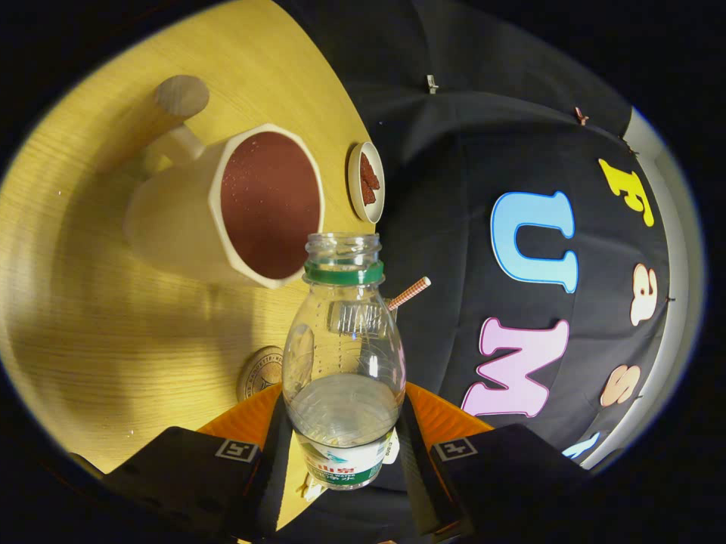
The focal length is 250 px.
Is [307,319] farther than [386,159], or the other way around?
[386,159]

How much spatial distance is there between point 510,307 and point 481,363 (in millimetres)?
187

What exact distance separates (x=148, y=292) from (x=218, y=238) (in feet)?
0.342

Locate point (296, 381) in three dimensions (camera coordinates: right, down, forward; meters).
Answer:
(-0.027, 0.053, 0.093)

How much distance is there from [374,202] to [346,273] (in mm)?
545

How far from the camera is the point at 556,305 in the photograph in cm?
53.4

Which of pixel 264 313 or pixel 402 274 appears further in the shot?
pixel 402 274

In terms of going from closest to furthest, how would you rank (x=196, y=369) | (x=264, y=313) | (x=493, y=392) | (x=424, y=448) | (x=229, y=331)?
(x=424, y=448) < (x=196, y=369) < (x=229, y=331) < (x=264, y=313) < (x=493, y=392)

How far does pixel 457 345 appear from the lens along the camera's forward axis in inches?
23.29

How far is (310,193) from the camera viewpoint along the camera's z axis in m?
0.123

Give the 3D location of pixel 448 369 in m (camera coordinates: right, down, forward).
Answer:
(0.233, 0.292, 0.585)

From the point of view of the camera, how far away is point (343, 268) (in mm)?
88

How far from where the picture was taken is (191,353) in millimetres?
137

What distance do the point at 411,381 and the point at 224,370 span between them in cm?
55.9

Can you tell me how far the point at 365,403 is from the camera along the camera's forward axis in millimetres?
90

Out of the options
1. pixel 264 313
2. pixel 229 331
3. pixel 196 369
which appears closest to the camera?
pixel 196 369

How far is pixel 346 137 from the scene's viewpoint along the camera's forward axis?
472mm

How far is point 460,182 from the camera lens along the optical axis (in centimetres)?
67.1

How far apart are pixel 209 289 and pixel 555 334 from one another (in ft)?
2.538

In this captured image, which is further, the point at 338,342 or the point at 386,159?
the point at 386,159

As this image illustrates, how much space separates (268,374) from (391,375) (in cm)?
17.8

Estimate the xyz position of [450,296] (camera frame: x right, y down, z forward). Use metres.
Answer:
(0.230, 0.072, 0.621)

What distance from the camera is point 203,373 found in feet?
0.470
